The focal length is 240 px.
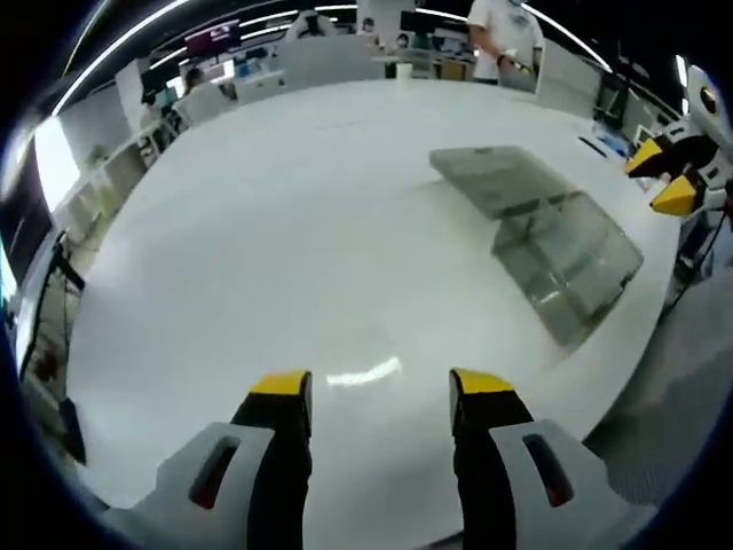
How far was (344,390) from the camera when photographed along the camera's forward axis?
5.80 inches

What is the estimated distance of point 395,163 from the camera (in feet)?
1.04

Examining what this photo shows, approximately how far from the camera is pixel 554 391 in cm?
13.2

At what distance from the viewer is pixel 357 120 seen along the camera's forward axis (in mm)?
440

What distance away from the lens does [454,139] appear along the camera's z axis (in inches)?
14.90

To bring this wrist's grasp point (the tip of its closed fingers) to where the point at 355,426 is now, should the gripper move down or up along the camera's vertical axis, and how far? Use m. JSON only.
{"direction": "down", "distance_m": 0.051}

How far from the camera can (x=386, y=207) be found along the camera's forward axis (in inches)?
10.11

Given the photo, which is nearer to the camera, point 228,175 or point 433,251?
point 433,251

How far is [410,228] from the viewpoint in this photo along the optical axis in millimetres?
236

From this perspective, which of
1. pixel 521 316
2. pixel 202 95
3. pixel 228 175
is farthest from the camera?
pixel 202 95

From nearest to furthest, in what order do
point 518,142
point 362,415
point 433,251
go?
point 362,415 → point 433,251 → point 518,142

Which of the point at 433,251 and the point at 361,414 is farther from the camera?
the point at 433,251

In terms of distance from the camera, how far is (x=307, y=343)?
0.17 m

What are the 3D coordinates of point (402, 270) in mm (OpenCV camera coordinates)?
(22, 3, 205)

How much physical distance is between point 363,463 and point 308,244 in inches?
7.52

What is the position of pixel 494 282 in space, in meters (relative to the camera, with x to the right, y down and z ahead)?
(0.102, 0.013, 0.195)

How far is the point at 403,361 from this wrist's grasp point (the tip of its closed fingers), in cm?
4.3

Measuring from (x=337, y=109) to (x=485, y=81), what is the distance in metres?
1.27

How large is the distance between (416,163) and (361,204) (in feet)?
0.39

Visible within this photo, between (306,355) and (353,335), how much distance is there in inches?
1.49

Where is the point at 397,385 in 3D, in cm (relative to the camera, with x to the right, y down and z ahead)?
(1.4, 7.8, 14.8)

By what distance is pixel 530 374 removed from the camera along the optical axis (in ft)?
0.47

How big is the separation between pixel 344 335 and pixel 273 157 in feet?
1.09

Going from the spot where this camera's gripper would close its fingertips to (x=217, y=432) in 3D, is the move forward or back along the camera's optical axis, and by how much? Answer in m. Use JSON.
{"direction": "back", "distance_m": 0.075}

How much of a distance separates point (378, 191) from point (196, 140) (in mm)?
699

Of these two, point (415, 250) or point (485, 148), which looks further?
point (485, 148)

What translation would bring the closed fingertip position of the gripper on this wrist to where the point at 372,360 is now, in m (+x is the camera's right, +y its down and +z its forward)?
(0.000, 0.013, 0.035)
